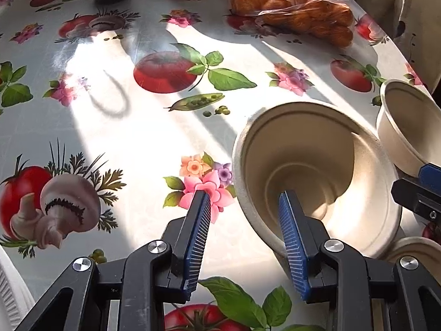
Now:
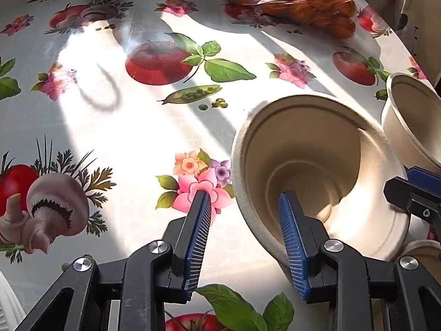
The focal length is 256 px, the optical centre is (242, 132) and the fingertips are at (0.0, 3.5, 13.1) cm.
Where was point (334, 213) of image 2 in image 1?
[330, 211]
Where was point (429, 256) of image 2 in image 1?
[425, 254]
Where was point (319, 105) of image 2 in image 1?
[316, 112]
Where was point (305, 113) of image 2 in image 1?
[302, 119]
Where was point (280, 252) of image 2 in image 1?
[279, 246]
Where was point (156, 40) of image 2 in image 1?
[162, 50]
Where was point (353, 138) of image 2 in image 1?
[347, 141]
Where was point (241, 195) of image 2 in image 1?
[242, 195]
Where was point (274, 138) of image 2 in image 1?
[272, 142]
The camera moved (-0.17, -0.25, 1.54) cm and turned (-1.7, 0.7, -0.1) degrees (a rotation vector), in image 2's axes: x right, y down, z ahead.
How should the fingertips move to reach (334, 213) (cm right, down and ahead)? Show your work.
In image 1: (330, 211)
Lens distortion: noticeable, but triangulation still works here
Corrected for the turn = (330, 211) rotated by (1.7, -0.7, 0.1) degrees = (326, 203)
Parallax in y = 203 - 213 = -10 px
Pixels from centre = 203 - 132 = 71 px
Depth = (focal length * move down - pixels from centre * move ahead) / parallax = (256 * (-0.25) - 71 * 1.54) / (-10) = (-64 - 109.34) / (-10) = -173.34 / (-10) = 17.3 cm
Right of the camera ≈ 6.8 cm
Down from the camera ≈ 5.9 cm
From the fingertips = (right, down, depth) - fingertips = (6.8, 5.9, 17.3) - (0.0, 3.5, 13.1) = (6.8, 2.4, 4.2) cm
Is that point where the fingertips would close? no
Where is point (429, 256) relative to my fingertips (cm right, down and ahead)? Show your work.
In image 1: (425, 254)
Lens distortion: too large to triangulate
Depth by eye ≈ 13.5 cm
Right of the camera ≈ 13.9 cm
Down from the camera ≈ 9.2 cm
From the fingertips = (right, down, depth) - fingertips = (13.9, 9.2, 13.5) - (0.0, 3.5, 13.1) = (13.9, 5.7, 0.4) cm
Is that point where the fingertips would close? no
